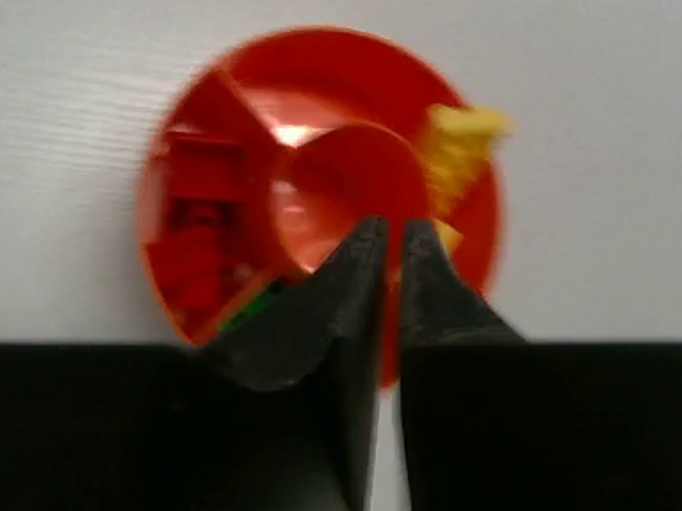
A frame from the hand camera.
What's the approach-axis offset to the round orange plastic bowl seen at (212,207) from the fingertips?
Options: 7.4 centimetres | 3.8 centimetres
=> 7.4 centimetres
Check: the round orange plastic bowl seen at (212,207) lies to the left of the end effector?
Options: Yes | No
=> Yes
